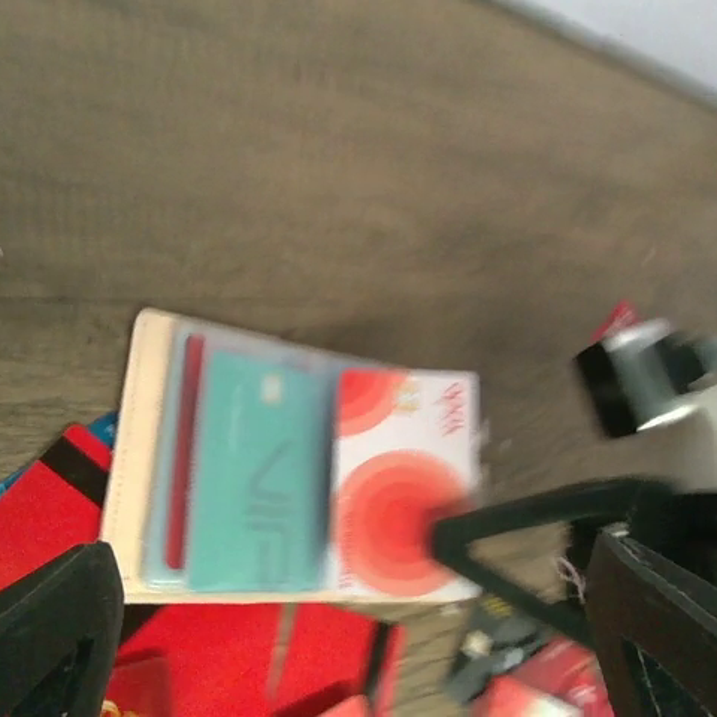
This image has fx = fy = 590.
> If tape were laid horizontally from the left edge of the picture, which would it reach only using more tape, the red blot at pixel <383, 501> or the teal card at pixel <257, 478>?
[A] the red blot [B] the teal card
A
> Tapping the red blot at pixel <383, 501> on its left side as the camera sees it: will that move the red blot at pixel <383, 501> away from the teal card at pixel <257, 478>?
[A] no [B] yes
B
